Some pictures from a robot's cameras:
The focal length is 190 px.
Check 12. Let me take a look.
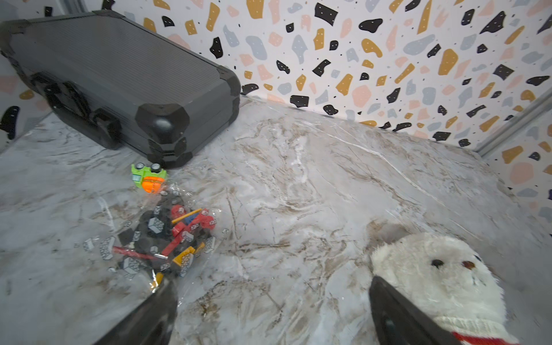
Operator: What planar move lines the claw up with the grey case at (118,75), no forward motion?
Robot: 0.229 m left and 0.091 m up
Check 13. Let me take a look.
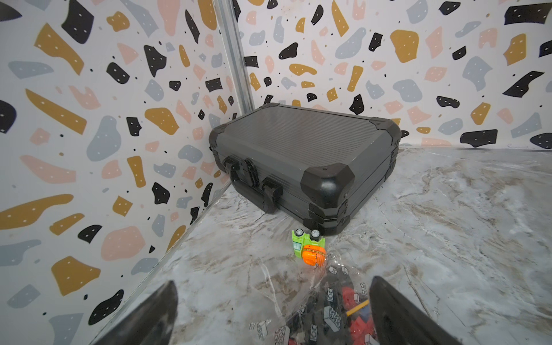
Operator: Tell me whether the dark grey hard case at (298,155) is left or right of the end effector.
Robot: Right
